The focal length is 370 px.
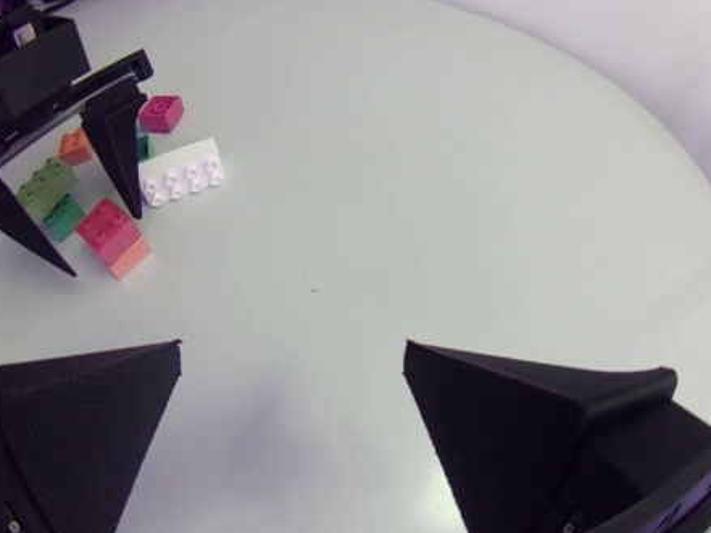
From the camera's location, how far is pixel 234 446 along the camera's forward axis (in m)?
0.174

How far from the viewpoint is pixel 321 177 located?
10.75 inches

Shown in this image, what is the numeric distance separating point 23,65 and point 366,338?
0.221 m

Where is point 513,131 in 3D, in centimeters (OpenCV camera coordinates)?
(16.6, -13.5, 33.4)

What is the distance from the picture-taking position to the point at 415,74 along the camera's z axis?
1.202 ft

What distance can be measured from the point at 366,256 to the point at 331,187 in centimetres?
6.4

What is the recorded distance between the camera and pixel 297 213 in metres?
0.254

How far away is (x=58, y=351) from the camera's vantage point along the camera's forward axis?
181mm

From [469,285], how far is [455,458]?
16.5cm

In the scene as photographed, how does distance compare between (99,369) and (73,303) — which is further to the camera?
(73,303)

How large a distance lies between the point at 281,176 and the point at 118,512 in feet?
0.811

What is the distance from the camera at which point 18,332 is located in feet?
0.590

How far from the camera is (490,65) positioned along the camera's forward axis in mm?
408

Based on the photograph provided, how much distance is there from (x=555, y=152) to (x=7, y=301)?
1.704ft

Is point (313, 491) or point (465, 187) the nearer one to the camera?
point (313, 491)

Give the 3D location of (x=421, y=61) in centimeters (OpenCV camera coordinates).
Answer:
(8.7, -24.1, 38.6)

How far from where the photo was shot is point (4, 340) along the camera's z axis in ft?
0.569

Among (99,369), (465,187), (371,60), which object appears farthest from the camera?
(371,60)

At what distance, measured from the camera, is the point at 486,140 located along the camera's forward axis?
0.319 metres

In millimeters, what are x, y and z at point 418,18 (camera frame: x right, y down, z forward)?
(112, -375, 465)

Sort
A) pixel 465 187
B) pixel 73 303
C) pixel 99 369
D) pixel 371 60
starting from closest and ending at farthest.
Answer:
pixel 99 369 → pixel 73 303 → pixel 465 187 → pixel 371 60

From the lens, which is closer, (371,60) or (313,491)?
(313,491)

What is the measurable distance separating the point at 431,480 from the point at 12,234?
26.4cm
